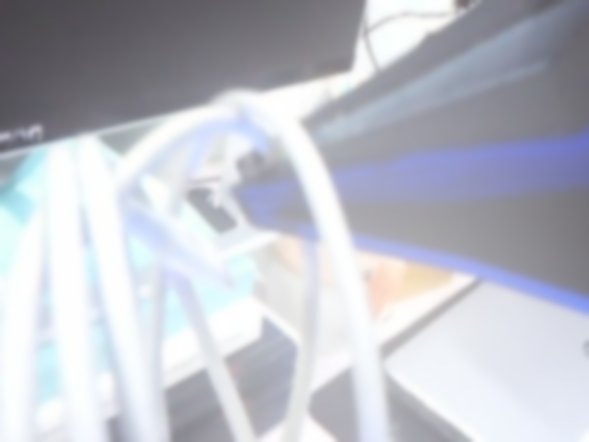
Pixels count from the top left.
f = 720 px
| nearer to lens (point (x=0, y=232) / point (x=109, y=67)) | Point (x=109, y=67). |
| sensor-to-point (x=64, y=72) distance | 356 mm. |
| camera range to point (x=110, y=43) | 366 mm. |
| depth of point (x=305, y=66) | 494 mm. |
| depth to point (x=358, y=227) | 119 mm. |
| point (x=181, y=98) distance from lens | 424 mm. |
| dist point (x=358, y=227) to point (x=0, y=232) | 364 mm. |
